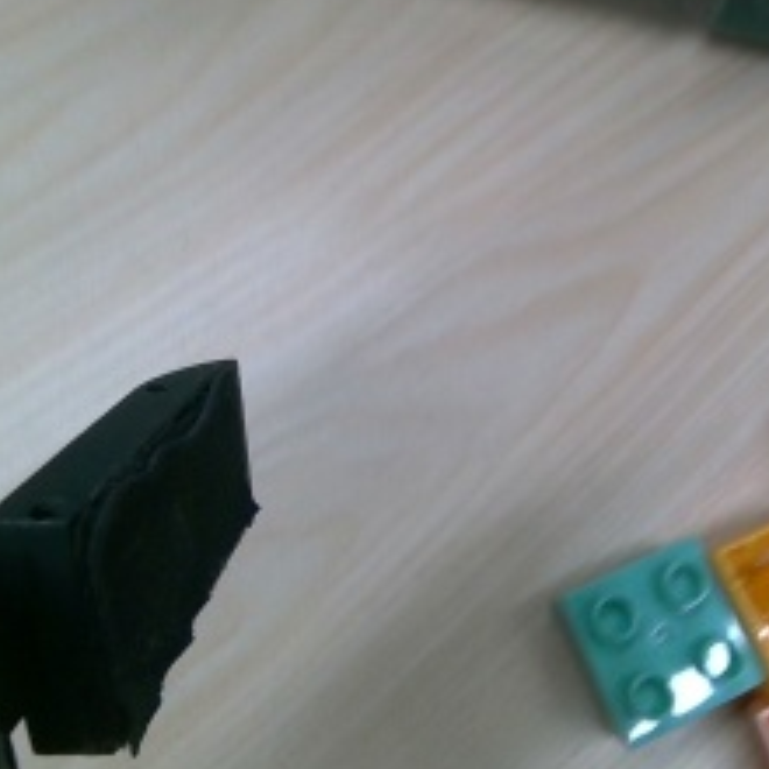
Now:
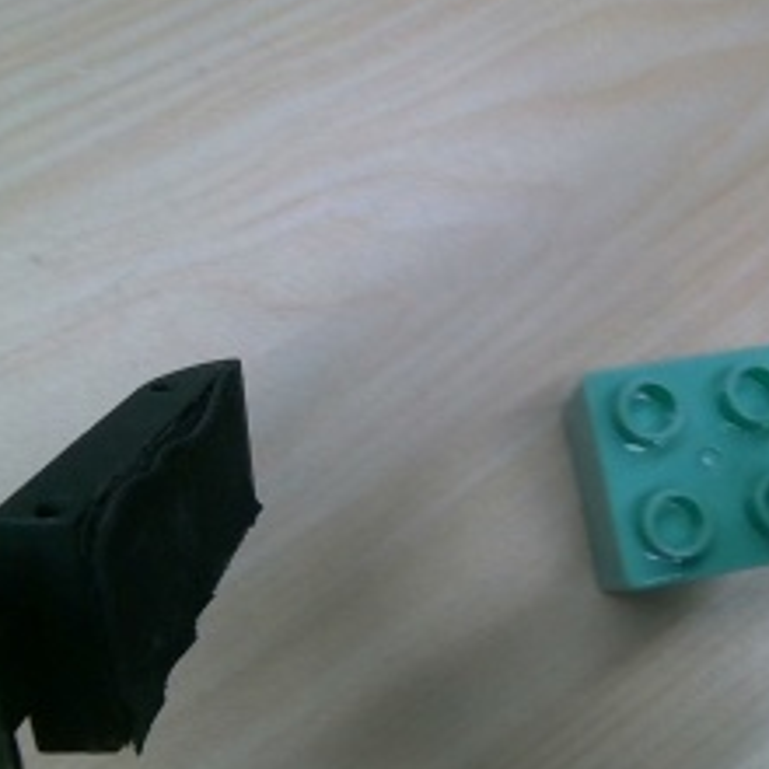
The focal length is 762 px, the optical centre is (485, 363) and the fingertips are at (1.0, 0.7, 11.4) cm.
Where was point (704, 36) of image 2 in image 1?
[574, 267]
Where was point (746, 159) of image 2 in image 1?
[614, 370]
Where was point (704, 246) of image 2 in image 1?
[591, 448]
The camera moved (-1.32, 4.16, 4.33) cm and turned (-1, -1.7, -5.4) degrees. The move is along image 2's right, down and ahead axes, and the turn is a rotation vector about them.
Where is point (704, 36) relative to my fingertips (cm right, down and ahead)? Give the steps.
Same point in image 1: (574, 267)
Lens distortion: small
With the camera's turn undone = (574, 267) rotated by (1, 1.7, 5.4) degrees = (607, 263)
Parallax in y = 263 - 36 = 227 px
Pixels from centre = 263 - 363 = -100 px
Depth = (focal length * move down - pixels from centre * move ahead) / parallax = (762 * 4.16 - (-100) * 4.33) / 227 = (3169.92 - (-433)) / 227 = 3602.92 / 227 = 15.9 cm
Right of the camera = (x - centre x) * depth / focal length = (704 - 485) * 15.9 / 762 = 4.6 cm
Down from the camera = (y - centre y) * depth / focal length = (36 - 363) * 15.9 / 762 = -6.8 cm
Offset = (right, down, depth) - fingertips = (4.6, -6.8, 15.9) - (1.0, 0.7, 11.4) = (3.6, -7.5, 4.5) cm
Between the fingers? no
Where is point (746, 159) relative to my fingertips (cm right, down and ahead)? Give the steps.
Same point in image 1: (614, 370)
Lens distortion: small
With the camera's turn undone = (614, 370) rotated by (1, 1.7, 5.4) degrees = (637, 370)
Parallax in y = 370 - 159 = 211 px
Pixels from centre = 370 - 363 = 7 px
Depth = (focal length * move down - pixels from centre * move ahead) / parallax = (762 * 4.16 - 7 * 4.33) / 211 = (3169.92 - 30.31) / 211 = 3139.61 / 211 = 14.9 cm
Right of the camera = (x - centre x) * depth / focal length = (746 - 485) * 14.9 / 762 = 5.1 cm
Down from the camera = (y - centre y) * depth / focal length = (159 - 363) * 14.9 / 762 = -4.0 cm
Offset = (right, down, depth) - fingertips = (5.1, -4.0, 14.9) - (1.0, 0.7, 11.4) = (4.1, -4.7, 3.5) cm
Between the fingers? no
